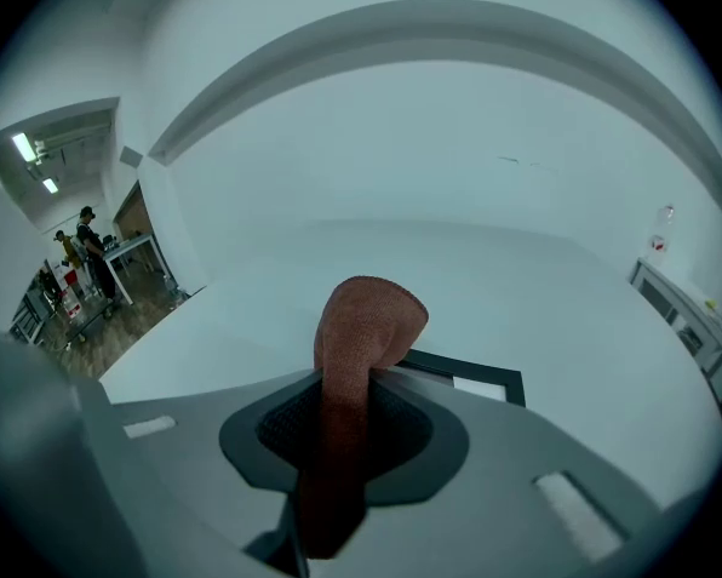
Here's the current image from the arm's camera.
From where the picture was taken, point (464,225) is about 54.2 centimetres away.
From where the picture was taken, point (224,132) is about 61.2 centimetres away.
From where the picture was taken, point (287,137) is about 57.9 centimetres away.
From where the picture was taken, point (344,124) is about 50.7 centimetres away.
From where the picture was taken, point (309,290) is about 26.7 centimetres away.
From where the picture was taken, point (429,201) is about 58.5 centimetres away.
